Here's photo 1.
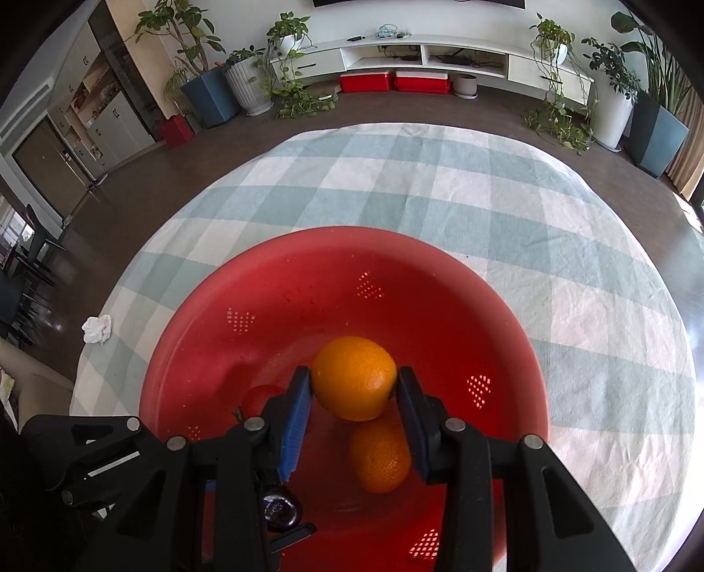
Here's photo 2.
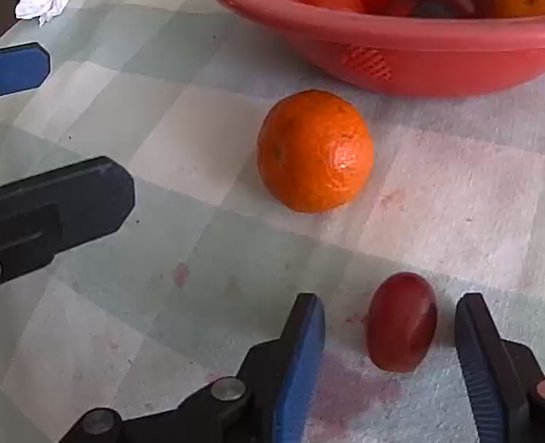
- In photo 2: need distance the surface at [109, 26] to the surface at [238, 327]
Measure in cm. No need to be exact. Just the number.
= 22
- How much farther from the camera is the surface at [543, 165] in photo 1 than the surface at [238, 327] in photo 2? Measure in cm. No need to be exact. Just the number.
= 7
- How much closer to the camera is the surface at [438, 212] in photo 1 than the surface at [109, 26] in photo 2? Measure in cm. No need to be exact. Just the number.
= 6
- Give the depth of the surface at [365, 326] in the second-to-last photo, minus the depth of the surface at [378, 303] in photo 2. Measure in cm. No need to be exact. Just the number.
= 4
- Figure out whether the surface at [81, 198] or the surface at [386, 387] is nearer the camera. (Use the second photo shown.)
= surface at [81, 198]
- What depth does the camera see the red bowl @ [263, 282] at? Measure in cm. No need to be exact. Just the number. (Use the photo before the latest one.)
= 15
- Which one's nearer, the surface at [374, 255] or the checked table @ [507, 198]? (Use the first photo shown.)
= surface at [374, 255]
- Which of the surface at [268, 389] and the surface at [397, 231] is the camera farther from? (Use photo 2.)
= surface at [397, 231]
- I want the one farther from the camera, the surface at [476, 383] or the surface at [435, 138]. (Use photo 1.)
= surface at [435, 138]
